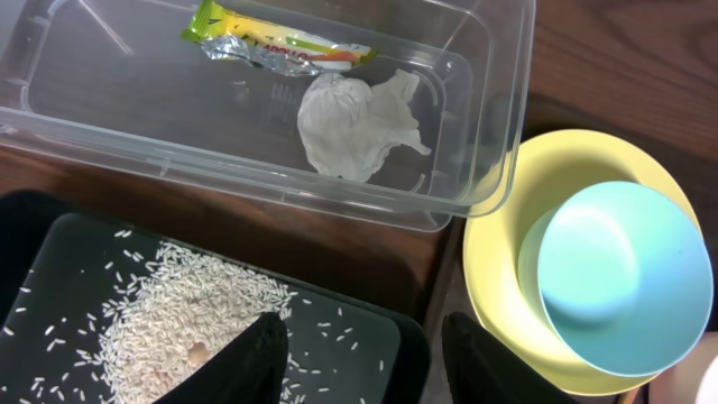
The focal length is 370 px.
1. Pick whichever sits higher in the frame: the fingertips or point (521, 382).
the fingertips
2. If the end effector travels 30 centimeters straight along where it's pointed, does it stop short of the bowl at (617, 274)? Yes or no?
no
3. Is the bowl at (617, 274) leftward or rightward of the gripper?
right
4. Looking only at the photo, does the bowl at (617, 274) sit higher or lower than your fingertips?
higher
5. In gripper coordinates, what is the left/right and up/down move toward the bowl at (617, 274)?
right 19.4 centimeters, then down 9.6 centimeters
